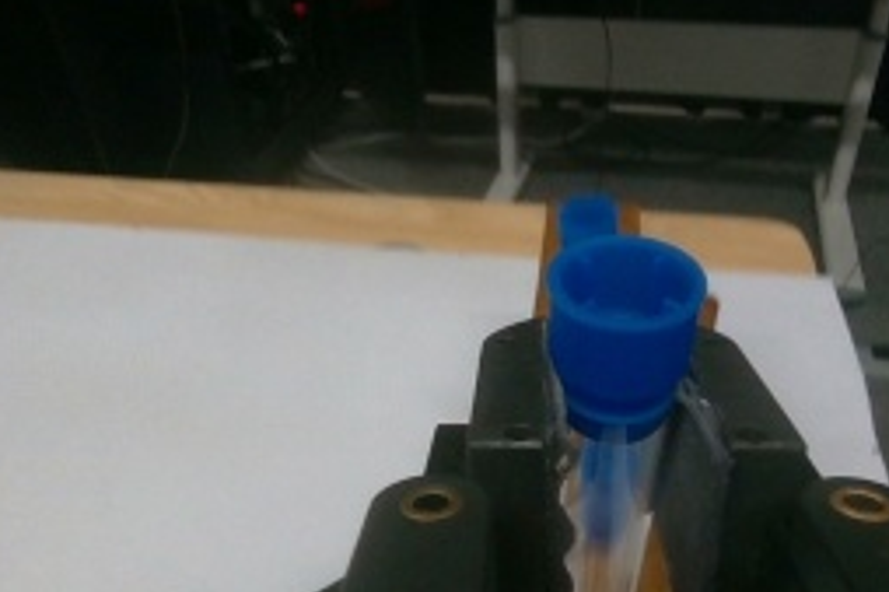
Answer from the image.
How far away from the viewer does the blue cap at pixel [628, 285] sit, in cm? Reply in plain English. The camera sees the blue cap at pixel [628, 285] at a depth of 9 cm.
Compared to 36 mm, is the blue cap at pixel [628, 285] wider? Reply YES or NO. NO
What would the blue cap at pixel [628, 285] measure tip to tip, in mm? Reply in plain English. Judging from the image, the blue cap at pixel [628, 285] is about 21 mm long.
